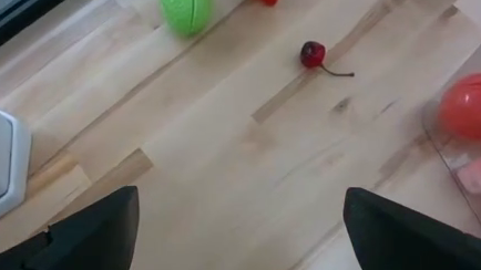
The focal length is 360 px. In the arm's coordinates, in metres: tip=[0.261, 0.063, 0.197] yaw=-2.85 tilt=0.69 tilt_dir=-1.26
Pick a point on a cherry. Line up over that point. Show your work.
Cherry: at (313, 52)
Where the gripper would land: (227, 242)
Offset right in the picture ≈ 0.078 m
Offset up in the picture ≈ 0.162 m
Picture right, in the arm's axes = (cos(yaw), sin(yaw)) = (cos(-2.85), sin(-2.85)) = (-0.958, -0.287)
Picture up, in the arm's axes = (-sin(yaw), cos(yaw)) = (0.287, -0.958)
Move = offset right * picture right + offset up * picture up = 0.078 * (-0.958, -0.287) + 0.162 * (0.287, -0.958) = (-0.028, -0.178) m
Target = tip + move = (0.261, 0.063) + (-0.028, -0.178) = (0.233, -0.115) m
Length of the move = sqrt((-0.028)^2 + (-0.178)^2) = 0.180 m
Already lined up (within 0.02 m)? 0.180 >= 0.02, so no
